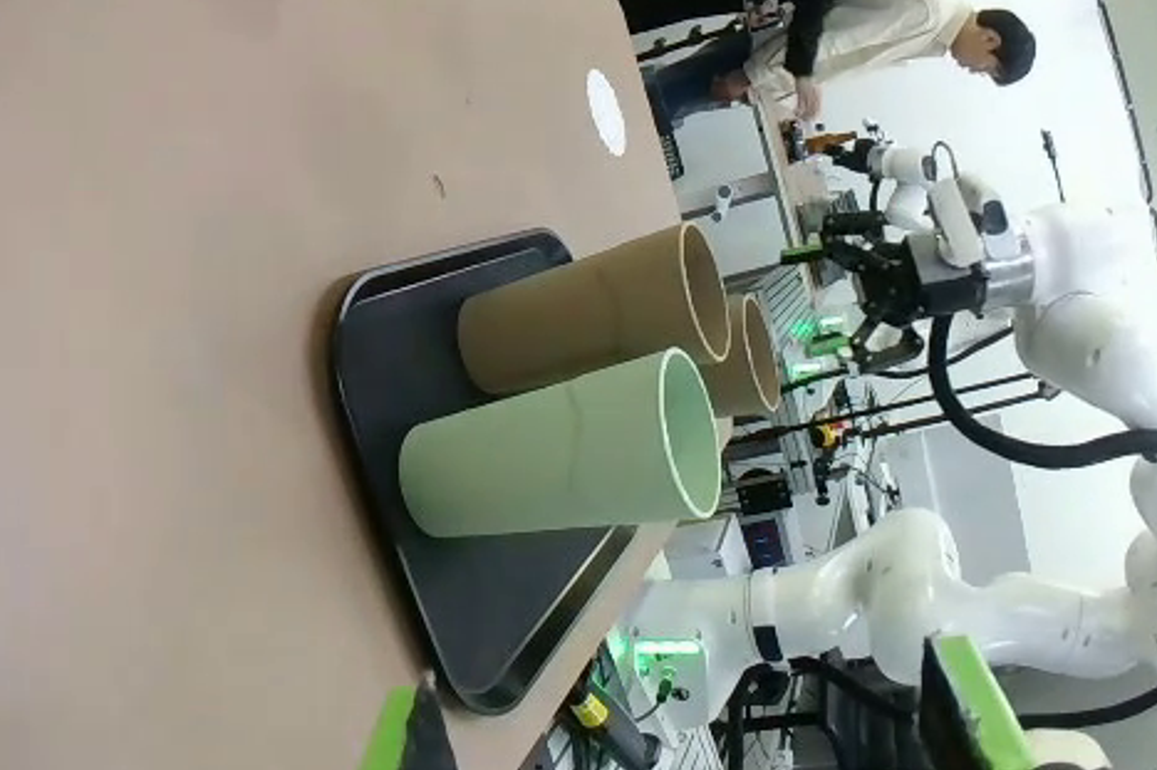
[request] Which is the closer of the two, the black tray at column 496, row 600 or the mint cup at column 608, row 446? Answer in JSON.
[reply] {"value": "mint cup"}
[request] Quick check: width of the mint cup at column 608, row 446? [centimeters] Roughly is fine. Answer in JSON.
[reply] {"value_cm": 7}
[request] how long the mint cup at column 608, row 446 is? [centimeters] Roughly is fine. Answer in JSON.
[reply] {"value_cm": 17}
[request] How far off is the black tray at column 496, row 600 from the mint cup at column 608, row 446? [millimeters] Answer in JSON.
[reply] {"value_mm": 183}
